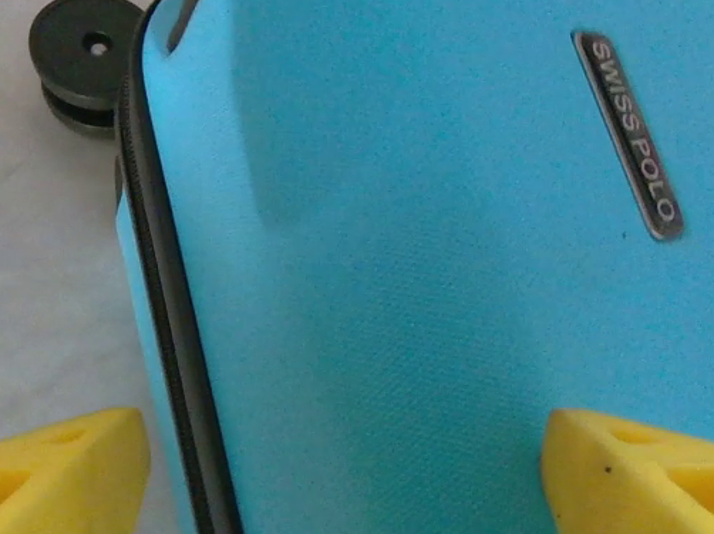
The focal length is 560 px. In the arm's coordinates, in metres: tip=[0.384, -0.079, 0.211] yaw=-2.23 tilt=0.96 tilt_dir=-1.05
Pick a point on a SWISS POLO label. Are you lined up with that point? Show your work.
SWISS POLO label: pixel (626, 134)
Where the gripper would land if lowered vertically: (325, 440)
Offset right in the picture ≈ 0.066 m
Offset up in the picture ≈ 0.068 m
Picture right, in the arm's axes = (cos(yaw), sin(yaw)) = (cos(-2.23), sin(-2.23)) = (-0.612, -0.790)
Picture up, in the arm's axes = (-sin(yaw), cos(yaw)) = (0.790, -0.612)
Move = offset right * picture right + offset up * picture up = 0.066 * (-0.612, -0.790) + 0.068 * (0.790, -0.612) = (0.013, -0.094) m
Goal = tip + move = (0.384, -0.079) + (0.013, -0.094) = (0.397, -0.173) m
Length of the move = sqrt(0.013^2 + (-0.094)^2) = 0.095 m
Lined up (within 0.02 m)? 0.095 >= 0.02, so no
